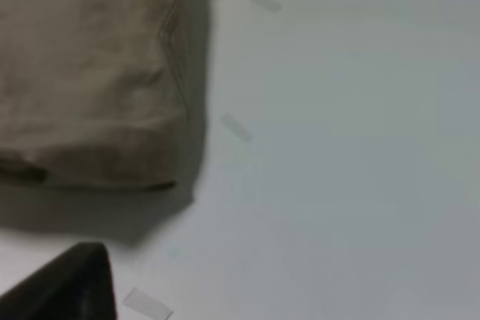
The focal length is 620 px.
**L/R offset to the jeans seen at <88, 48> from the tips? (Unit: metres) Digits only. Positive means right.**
-0.163

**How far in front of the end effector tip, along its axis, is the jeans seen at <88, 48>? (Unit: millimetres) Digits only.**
306

